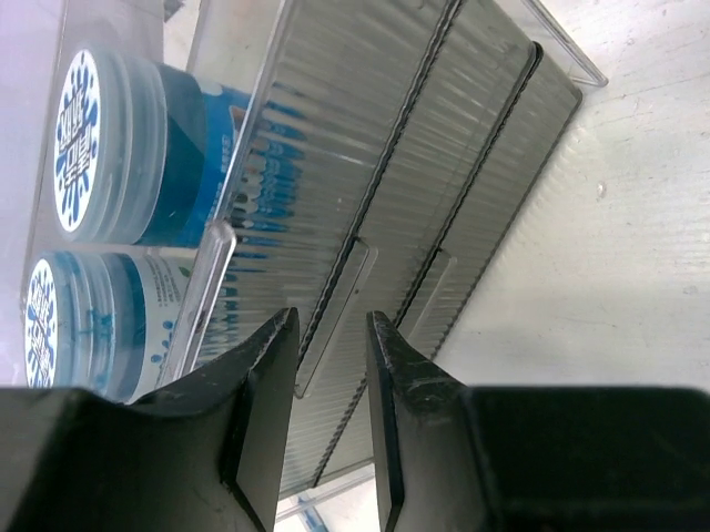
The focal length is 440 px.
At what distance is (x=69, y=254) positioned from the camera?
0.558ft

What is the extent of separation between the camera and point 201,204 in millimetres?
148

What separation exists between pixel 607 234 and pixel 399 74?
0.397ft

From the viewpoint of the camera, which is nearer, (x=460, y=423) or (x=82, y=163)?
(x=460, y=423)

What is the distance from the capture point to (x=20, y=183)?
0.468 m

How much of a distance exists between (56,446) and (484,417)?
3.4 centimetres

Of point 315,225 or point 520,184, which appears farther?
point 520,184

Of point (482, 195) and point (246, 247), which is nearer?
point (246, 247)

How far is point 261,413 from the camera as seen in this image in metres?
0.092

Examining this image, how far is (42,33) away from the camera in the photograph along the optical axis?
492 mm

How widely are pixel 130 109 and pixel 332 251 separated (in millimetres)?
78

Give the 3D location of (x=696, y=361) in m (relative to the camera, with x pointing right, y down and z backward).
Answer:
(0.135, 0.035, -0.166)

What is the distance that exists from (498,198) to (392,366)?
135mm

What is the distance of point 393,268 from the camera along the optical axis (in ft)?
0.587

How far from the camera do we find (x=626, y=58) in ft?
0.612

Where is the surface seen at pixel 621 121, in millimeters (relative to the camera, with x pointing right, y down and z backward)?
(119, -65, -187)

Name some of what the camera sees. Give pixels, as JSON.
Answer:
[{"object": "ribbed clear bin", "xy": [422, 166]}]

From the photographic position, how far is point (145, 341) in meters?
0.172
